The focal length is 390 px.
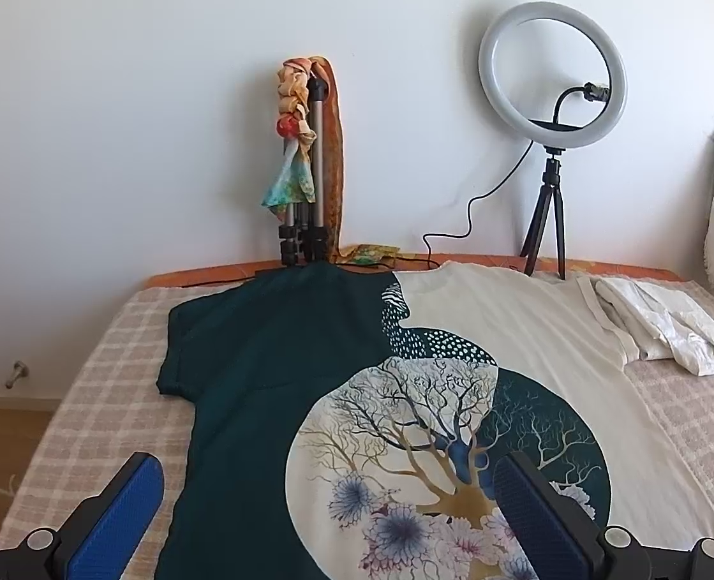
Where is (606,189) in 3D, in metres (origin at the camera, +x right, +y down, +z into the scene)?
(0.465, -0.201, 0.610)

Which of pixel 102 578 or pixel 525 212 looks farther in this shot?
pixel 525 212

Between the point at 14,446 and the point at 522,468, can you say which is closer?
the point at 522,468

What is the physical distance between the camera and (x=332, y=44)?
47.1cm

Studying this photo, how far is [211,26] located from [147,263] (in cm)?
39.2

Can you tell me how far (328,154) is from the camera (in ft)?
1.67

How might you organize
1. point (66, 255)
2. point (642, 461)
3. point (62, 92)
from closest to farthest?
point (642, 461) → point (62, 92) → point (66, 255)

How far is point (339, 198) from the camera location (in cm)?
54.1

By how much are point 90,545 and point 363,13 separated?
23.55 inches

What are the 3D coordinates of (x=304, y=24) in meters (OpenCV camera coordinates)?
(-0.064, -0.372, 0.451)

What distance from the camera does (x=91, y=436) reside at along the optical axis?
0.913 feet

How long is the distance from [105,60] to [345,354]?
1.814ft

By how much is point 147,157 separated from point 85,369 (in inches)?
12.84

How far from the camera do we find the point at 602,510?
21.5 centimetres

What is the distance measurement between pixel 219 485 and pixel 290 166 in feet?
1.30

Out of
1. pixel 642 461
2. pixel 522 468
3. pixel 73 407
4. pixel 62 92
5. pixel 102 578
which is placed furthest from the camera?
pixel 62 92

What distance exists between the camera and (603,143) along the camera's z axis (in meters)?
0.57

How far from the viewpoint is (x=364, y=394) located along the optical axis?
33.2cm

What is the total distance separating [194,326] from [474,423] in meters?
0.32

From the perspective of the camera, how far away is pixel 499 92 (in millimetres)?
500

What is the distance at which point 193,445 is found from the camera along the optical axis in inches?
10.51

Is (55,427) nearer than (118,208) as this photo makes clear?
Yes

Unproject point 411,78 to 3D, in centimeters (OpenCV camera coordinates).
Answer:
(8.2, -31.0, 50.9)
